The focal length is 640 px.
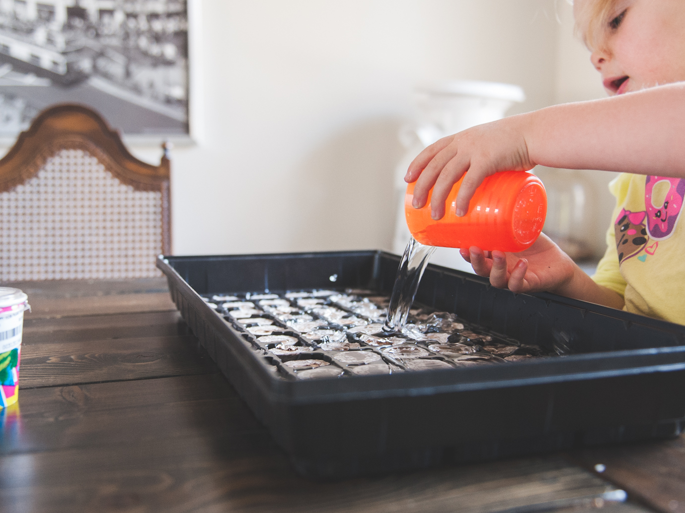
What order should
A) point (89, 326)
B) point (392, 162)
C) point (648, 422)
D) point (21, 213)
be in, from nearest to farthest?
1. point (648, 422)
2. point (89, 326)
3. point (21, 213)
4. point (392, 162)

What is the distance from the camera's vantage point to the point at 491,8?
2.63 metres

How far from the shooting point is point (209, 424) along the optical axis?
0.51m

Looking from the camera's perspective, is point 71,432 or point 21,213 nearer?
point 71,432

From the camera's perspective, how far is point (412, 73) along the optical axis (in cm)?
254

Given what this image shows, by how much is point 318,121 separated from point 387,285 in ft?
5.00

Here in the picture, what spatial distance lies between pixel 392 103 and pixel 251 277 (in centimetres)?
169

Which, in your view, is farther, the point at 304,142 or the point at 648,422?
the point at 304,142

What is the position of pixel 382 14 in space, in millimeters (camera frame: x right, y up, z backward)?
(153, 938, -2487)

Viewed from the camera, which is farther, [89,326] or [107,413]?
[89,326]

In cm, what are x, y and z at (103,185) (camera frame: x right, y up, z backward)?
(-61, 18, -161)

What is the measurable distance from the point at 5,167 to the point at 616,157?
141 cm

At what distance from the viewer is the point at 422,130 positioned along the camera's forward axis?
2.30 m

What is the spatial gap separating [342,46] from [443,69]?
0.44 meters

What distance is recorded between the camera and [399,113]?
253 cm

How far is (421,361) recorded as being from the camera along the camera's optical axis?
609 mm

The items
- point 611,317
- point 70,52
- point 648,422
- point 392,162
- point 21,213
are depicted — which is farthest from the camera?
point 392,162

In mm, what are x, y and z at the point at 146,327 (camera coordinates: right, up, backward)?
(-264, -95, -848)

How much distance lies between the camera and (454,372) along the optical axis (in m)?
0.41

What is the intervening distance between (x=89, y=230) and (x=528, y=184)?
4.09 feet

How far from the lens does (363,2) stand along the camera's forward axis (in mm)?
2456

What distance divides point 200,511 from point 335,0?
2.33 m

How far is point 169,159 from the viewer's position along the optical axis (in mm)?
1623
